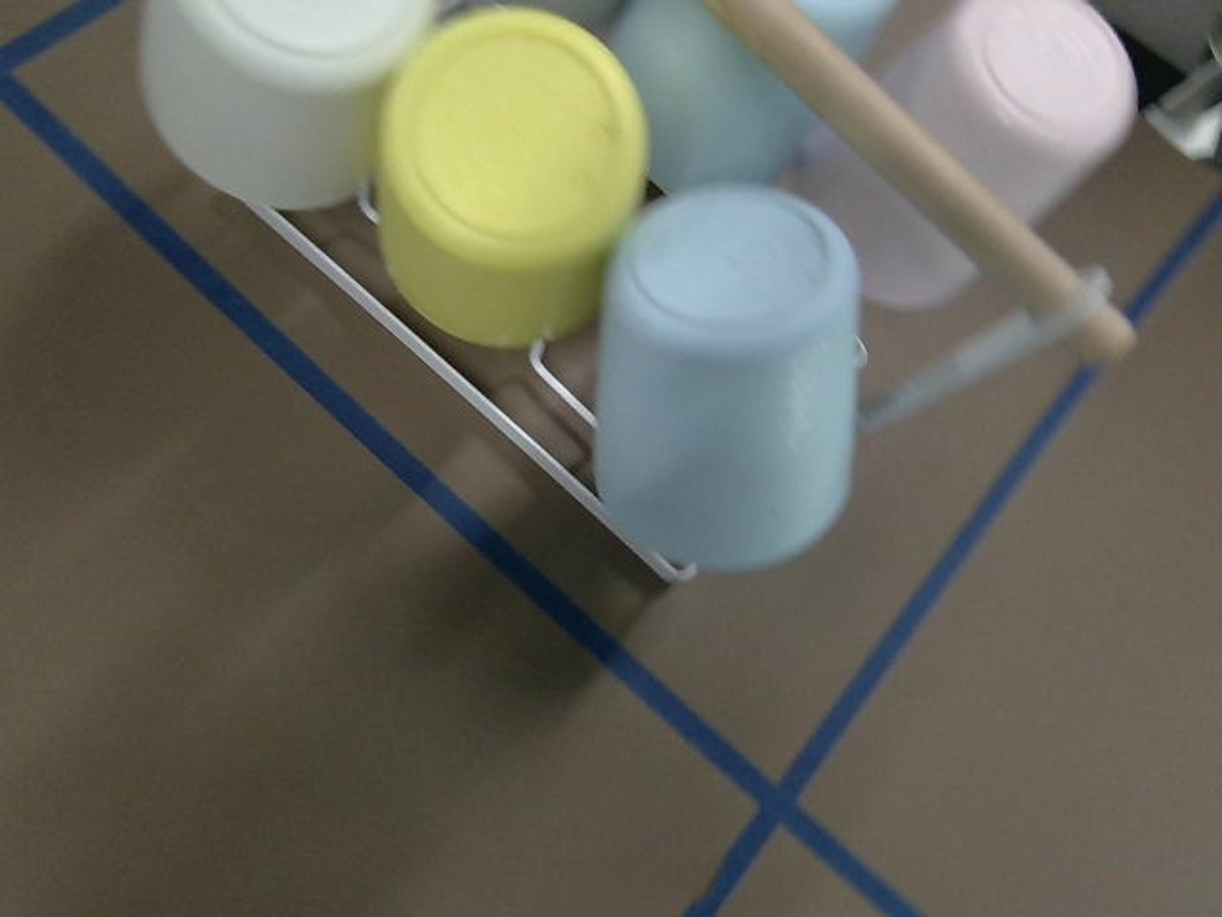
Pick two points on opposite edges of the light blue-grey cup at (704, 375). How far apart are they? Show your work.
Actual span ≈ 6.2 cm
Endpoints: (597, 371), (857, 382)
Span in the image = √((857 − 597)² + (382 − 371)²) = 260 px
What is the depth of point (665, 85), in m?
0.24
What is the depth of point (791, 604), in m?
0.35
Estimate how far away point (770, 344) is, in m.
0.19
